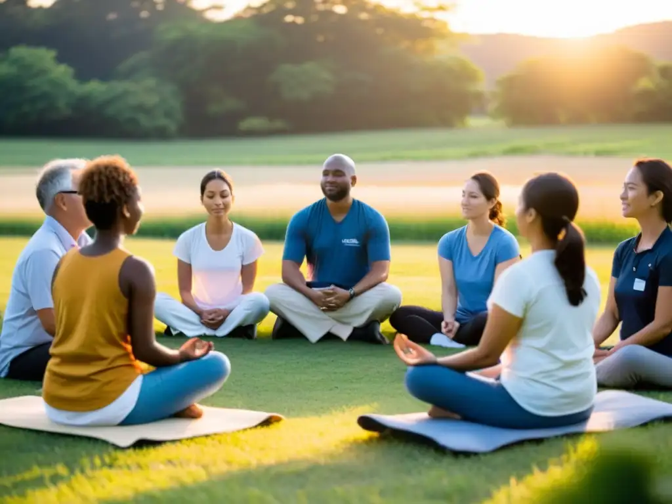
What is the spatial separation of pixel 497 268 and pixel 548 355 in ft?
9.07

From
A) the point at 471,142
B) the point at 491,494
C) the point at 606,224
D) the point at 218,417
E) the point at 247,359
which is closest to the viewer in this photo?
the point at 491,494

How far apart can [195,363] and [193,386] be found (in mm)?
96

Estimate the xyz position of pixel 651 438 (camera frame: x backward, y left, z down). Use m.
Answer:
(-3.27, -1.15, 0.68)

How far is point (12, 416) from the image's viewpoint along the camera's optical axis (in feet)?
13.2

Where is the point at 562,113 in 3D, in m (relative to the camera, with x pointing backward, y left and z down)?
(-20.11, -5.09, -3.12)

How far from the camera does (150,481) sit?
3.03 m

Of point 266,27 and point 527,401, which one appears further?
point 266,27

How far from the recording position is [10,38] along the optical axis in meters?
20.8

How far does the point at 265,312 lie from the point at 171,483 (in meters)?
3.61

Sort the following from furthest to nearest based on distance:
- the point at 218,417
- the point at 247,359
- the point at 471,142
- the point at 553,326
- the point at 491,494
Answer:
the point at 471,142
the point at 247,359
the point at 218,417
the point at 553,326
the point at 491,494

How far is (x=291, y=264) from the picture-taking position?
22.0 feet

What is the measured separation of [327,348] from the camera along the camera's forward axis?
248 inches

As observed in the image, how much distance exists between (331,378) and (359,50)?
19.4 m

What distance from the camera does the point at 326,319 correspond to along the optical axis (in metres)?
6.58

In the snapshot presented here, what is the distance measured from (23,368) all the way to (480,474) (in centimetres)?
306

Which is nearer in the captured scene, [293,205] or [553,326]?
[553,326]

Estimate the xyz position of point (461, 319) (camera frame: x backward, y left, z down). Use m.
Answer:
(-6.27, -0.88, 0.48)

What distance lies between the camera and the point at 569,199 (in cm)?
329

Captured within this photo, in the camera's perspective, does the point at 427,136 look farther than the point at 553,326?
Yes

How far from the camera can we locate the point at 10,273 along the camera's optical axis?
10.5 m

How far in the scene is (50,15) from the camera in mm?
22047

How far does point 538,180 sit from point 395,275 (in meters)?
6.69
